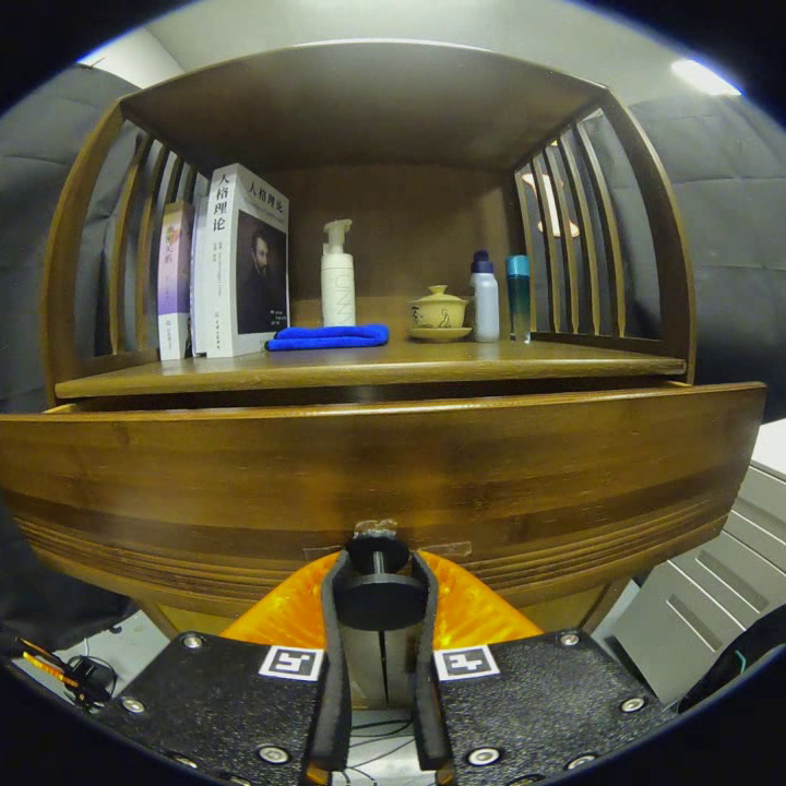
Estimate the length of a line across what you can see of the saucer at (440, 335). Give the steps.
Physical size ≈ 7.8 cm
Edges: (408, 335), (468, 333)
Size in pixels = √((468 - 408)² + (335 - 333)²) = 60 px
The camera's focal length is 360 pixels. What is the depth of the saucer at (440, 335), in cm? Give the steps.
Distance = focal length · physical size / size in pixels = 360 · 7.8 / 60 = 46.8 cm
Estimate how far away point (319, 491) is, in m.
0.14
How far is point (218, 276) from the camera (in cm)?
33.0
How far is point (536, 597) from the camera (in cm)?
15.6
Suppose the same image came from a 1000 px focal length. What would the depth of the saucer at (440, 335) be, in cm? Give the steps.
Distance = focal length · physical size / size in pixels = 1000 · 7.8 / 60 = 130.0 cm
